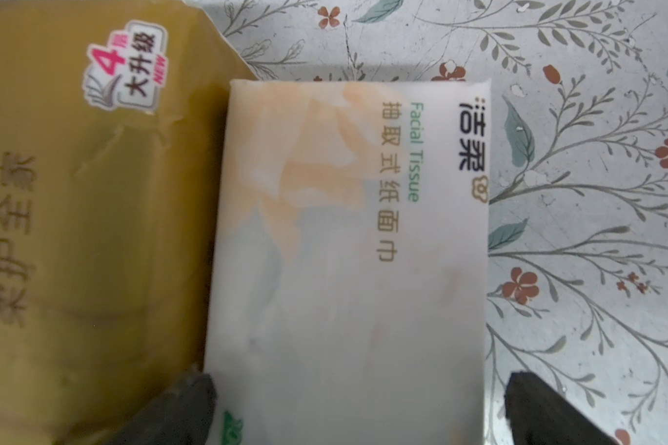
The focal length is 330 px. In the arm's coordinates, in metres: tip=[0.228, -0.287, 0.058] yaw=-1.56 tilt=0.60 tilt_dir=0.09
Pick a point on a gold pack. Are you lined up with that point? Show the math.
Gold pack: pixel (73, 220)
Spot straight below the gripper: (368, 390)
Error right in the image ≈ -0.073 m
Error up in the image ≈ 0.045 m
Image right, in the arm's axes = (cos(yaw), sin(yaw)) = (cos(-1.56), sin(-1.56)) = (0.011, -1.000)
Image up, in the arm's axes = (-sin(yaw), cos(yaw)) = (1.000, 0.011)
Move = error right × image right + error up × image up = -0.073 × (0.011, -1.000) + 0.045 × (1.000, 0.011) = (0.044, 0.073) m
New position = tip + move = (0.228, -0.287) + (0.044, 0.073) = (0.272, -0.214) m
Distance to move = √(0.044² + 0.073²) = 0.085 m
Lined up (within 0.02 m)? 0.085 ≥ 0.02, so no
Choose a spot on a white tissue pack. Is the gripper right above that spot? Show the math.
White tissue pack: pixel (348, 271)
Spot straight below the gripper: (368, 390)
Error right in the image ≈ -0.005 m
Error up in the image ≈ 0.032 m
Image right, in the arm's axes = (cos(yaw), sin(yaw)) = (cos(-1.56), sin(-1.56)) = (0.011, -1.000)
Image up, in the arm's axes = (-sin(yaw), cos(yaw)) = (1.000, 0.011)
Move = error right × image right + error up × image up = -0.005 × (0.011, -1.000) + 0.032 × (1.000, 0.011) = (0.032, 0.005) m
New position = tip + move = (0.228, -0.287) + (0.032, 0.005) = (0.260, -0.282) m
Distance to move = √(0.032² + 0.005²) = 0.032 m
Lined up (within 0.02 m)? 0.032 ≥ 0.02, so no
